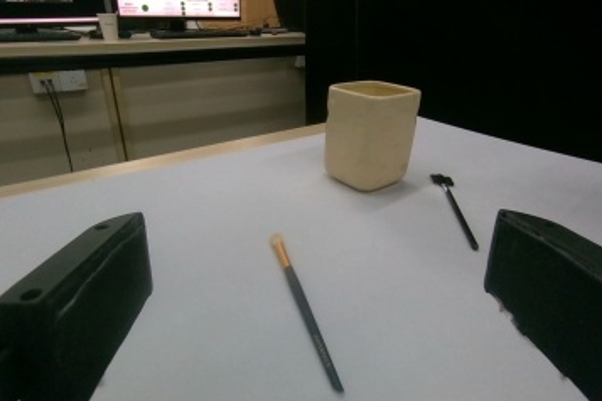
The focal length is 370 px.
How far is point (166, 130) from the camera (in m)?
1.578
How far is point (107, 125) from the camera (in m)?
1.413
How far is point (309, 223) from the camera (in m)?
0.365
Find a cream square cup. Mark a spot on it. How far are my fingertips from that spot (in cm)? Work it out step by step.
Where the fingertips would meet: at (313, 227), depth ≈ 11.4 cm
Cream square cup: at (371, 132), depth ≈ 38.8 cm
Ahead = object depth - fingertip depth = 38.8 - 11.4 = 27.4 cm
Right of the fingertips ≈ 8.5 cm
Down from the fingertips ≈ -8.2 cm
Distance = √(ahead² + right² + down²) = √(27.4² + 8.5² + (-8.2)²) = 29.8 cm
